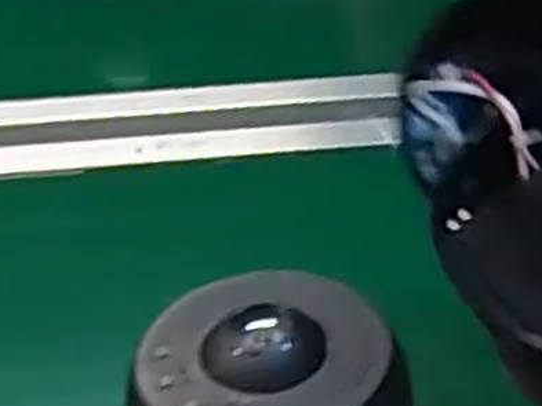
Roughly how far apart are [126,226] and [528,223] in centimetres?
39.5

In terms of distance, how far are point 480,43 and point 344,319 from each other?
0.439ft

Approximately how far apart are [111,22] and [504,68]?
722mm

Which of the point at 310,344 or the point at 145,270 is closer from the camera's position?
the point at 310,344

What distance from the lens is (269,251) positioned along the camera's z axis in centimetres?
69.8

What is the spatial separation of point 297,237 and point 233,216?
47 mm

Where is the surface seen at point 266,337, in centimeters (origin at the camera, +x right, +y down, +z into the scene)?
(-0.1, 5.4, 40.1)

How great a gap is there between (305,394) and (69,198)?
0.360 m

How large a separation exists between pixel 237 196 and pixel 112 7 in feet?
1.543

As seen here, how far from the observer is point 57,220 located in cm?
69.6

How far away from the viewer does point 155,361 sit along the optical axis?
1.339 ft

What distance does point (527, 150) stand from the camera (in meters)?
0.377

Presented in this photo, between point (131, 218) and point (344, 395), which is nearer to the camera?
point (344, 395)

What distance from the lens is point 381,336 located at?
1.344ft

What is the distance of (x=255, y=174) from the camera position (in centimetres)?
71.4

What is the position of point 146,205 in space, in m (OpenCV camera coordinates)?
(-0.085, 0.002, 0.705)

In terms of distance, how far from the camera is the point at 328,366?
1.302 ft

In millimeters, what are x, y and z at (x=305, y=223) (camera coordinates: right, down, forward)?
(24, 14, 699)

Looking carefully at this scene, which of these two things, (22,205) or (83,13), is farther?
(83,13)

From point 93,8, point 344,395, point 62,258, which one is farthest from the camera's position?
point 93,8

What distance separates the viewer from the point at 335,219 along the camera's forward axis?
69.6 cm

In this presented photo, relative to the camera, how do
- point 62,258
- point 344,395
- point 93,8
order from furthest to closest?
point 93,8, point 62,258, point 344,395

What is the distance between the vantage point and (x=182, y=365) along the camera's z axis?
1.327 feet
